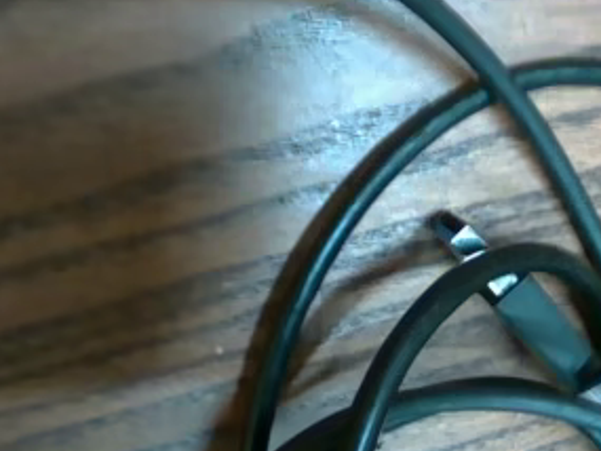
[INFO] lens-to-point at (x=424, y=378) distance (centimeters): 12.0
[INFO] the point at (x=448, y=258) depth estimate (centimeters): 11.8
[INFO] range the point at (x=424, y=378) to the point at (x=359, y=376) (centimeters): 1.2
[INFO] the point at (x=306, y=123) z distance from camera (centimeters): 11.1
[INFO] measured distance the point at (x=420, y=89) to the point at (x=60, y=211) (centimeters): 6.0
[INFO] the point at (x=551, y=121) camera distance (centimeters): 11.7
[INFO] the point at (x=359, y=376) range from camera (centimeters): 11.8
